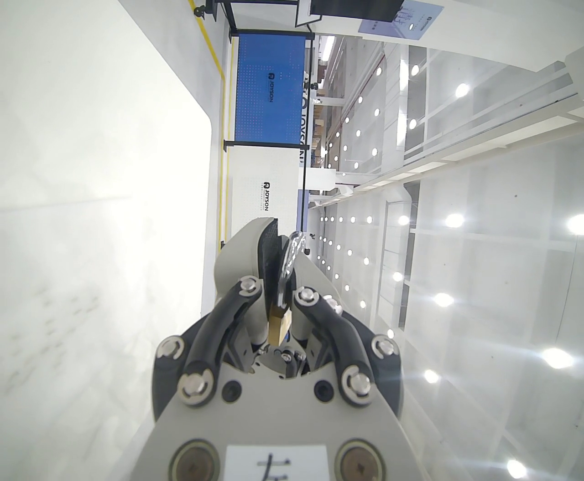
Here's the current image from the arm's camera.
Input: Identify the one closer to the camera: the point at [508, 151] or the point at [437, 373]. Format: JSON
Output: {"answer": "point at [508, 151]"}
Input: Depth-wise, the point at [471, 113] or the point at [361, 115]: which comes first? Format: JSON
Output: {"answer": "point at [471, 113]"}
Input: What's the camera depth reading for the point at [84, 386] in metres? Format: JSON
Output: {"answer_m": 0.22}
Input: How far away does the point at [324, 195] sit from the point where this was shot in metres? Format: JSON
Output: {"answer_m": 9.78}
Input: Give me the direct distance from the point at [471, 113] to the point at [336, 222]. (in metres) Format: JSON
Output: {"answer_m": 6.07}
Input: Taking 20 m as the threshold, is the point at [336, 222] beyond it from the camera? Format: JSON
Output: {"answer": false}
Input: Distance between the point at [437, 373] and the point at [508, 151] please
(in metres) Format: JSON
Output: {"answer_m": 5.67}
